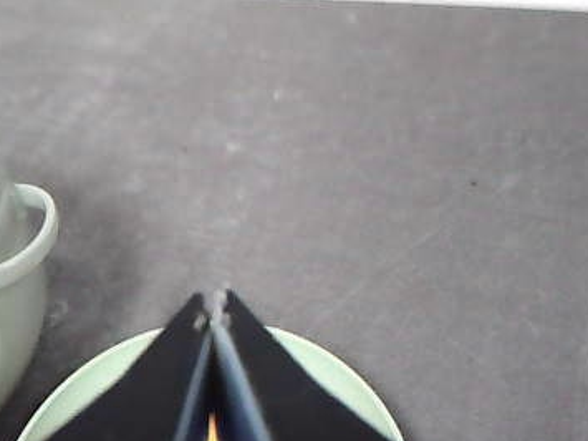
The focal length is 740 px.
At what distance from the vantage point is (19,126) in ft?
2.069

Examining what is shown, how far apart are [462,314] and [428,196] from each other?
0.358 feet

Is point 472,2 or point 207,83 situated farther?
point 472,2

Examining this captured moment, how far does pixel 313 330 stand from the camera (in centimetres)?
46.2

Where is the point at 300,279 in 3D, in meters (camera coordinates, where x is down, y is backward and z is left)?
(0.038, -0.492, -0.004)

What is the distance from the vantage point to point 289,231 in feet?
1.726

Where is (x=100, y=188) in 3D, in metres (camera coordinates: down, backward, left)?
(-0.025, -0.567, 0.150)

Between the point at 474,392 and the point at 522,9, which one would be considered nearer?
the point at 474,392

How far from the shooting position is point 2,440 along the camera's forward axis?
16.11 inches

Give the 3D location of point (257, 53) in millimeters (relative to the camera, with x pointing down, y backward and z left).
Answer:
(-160, -709, 34)

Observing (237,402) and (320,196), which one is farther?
(320,196)

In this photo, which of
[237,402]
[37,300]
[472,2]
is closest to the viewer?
[237,402]

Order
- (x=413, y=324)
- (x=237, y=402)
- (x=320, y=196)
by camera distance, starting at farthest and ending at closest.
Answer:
(x=320, y=196) → (x=413, y=324) → (x=237, y=402)

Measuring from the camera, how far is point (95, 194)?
0.561 metres

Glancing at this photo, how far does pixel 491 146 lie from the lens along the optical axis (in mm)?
590

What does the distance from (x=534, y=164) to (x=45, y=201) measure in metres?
0.366

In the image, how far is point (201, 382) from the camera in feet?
0.347

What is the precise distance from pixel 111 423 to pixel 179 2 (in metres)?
0.771

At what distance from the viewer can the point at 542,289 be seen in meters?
0.482

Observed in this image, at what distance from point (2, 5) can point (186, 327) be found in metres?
0.812

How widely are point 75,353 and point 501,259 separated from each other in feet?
0.906

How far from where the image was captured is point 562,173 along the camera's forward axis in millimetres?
564

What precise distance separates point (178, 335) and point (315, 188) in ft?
1.489
